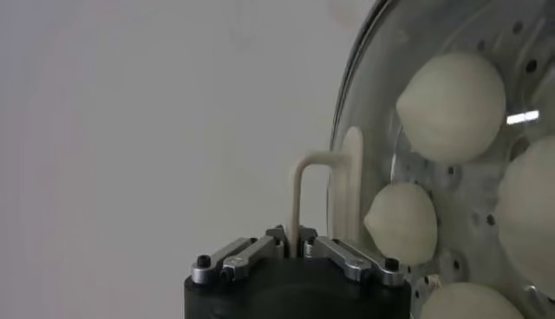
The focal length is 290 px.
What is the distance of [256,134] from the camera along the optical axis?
0.488 metres

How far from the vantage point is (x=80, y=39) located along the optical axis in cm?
47.0

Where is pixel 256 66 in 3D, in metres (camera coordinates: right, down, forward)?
(-0.039, -0.164, 0.496)

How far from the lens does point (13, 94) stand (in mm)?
457

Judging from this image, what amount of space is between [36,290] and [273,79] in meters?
0.514

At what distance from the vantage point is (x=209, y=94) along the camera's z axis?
485 millimetres

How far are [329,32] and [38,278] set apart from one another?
63.8 centimetres

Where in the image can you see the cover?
[348,199]

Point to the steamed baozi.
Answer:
[452,106]

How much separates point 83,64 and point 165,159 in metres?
0.207

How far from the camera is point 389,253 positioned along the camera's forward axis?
0.891ft

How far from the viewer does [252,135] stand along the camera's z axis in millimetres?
488

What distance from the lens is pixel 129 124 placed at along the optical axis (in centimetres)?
47.2

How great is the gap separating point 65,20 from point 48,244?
0.369 meters

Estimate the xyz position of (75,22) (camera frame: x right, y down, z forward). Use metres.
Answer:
(-0.339, -0.231, 0.471)

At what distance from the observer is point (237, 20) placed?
0.497 meters

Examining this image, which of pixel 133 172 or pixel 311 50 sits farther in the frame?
pixel 311 50
